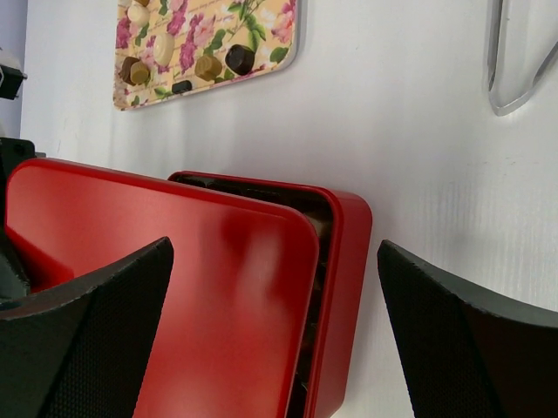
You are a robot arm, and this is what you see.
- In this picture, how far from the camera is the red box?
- 9.1 inches.
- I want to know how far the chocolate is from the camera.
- 13.8 inches.
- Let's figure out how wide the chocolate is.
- 1.0 inches.
